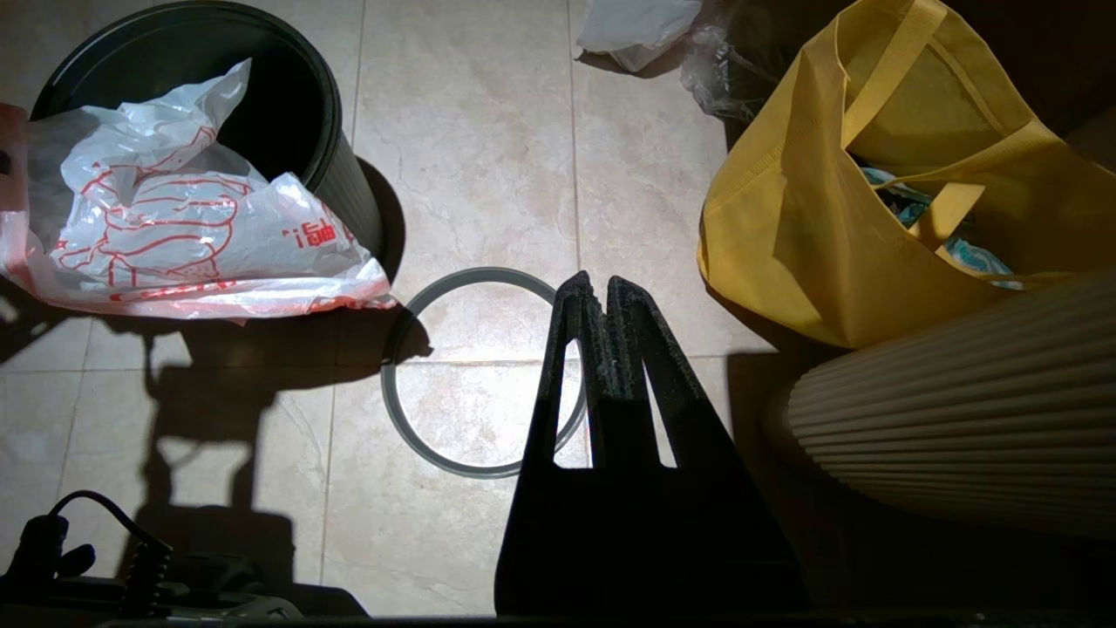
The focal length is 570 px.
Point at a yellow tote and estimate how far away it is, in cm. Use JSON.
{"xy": [896, 94], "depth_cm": 47.9}
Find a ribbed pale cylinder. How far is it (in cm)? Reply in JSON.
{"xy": [955, 419], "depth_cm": 38.9}
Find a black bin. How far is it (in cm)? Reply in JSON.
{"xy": [176, 44], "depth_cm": 53.4}
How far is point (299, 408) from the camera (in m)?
0.676
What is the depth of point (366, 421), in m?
0.673
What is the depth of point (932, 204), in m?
0.426
